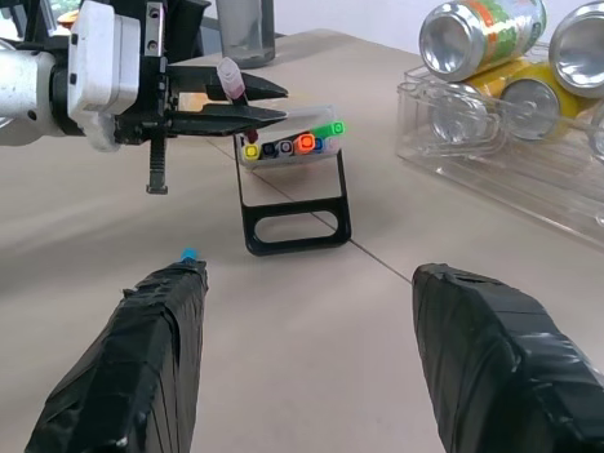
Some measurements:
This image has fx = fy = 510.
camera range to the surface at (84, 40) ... 244 millimetres
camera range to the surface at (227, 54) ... 742 millimetres
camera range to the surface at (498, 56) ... 424 millimetres
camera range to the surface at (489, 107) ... 405 millimetres
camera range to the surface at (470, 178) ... 441 millimetres
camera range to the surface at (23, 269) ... 365 millimetres
